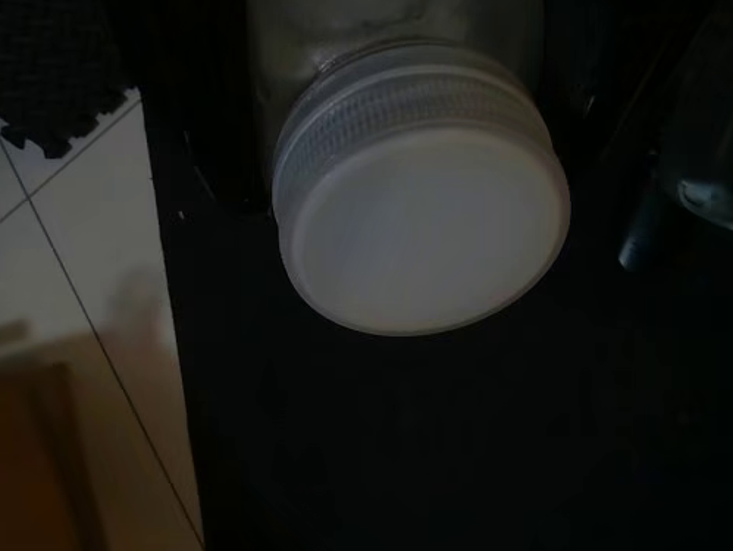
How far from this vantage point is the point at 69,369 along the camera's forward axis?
0.808 meters

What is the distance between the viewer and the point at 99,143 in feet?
2.634

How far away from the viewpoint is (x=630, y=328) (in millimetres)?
606

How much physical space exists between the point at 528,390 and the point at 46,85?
2.327ft

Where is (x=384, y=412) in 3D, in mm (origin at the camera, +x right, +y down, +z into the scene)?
(20, 159, 673)

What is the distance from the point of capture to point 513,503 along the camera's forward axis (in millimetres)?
634

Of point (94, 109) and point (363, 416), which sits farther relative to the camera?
point (94, 109)

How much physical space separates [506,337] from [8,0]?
69.3 centimetres

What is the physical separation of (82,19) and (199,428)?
20.99 inches

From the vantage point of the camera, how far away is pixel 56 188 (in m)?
0.823

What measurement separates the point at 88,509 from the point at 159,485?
0.386 feet

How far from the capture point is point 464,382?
64.9cm

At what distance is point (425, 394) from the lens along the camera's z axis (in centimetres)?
66.1

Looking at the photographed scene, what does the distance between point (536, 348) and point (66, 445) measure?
0.643m

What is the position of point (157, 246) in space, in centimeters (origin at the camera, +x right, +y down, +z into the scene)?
(-28.2, -3.9, 77.3)

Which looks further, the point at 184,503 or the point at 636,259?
the point at 184,503

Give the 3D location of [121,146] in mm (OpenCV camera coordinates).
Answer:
(-341, -180, 792)

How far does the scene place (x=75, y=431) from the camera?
799mm

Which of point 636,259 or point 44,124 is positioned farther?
point 44,124

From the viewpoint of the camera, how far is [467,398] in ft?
2.127

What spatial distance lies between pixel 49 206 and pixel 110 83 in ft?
0.679
